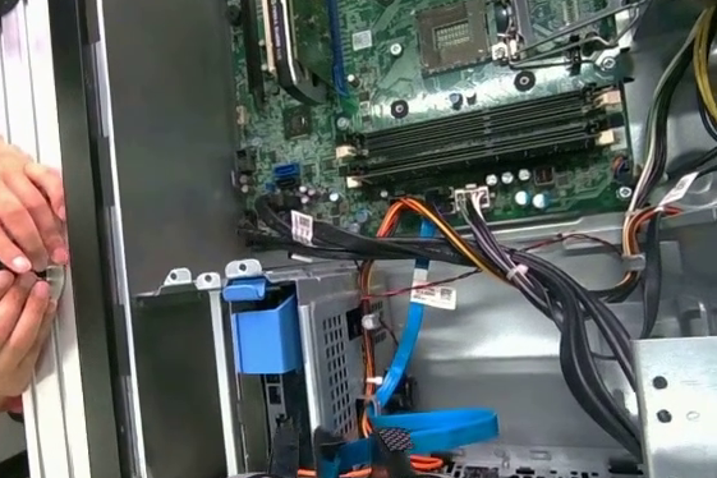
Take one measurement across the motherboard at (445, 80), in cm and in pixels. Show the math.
Real size: about 24.6 cm
Endpoints: (237, 91), (621, 71)
Size in the image = sqrt((621 - 237)^2 + (91 - 71)^2) = 385 px
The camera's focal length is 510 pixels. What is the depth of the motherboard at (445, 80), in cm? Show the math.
Depth = focal length * real size / size in the image = 510 * 24.6 / 385 = 32.6 cm
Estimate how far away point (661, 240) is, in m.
0.23
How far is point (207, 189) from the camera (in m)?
0.32
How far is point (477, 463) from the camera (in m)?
0.31
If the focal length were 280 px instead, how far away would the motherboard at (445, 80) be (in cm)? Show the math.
Depth = focal length * real size / size in the image = 280 * 24.6 / 385 = 17.9 cm
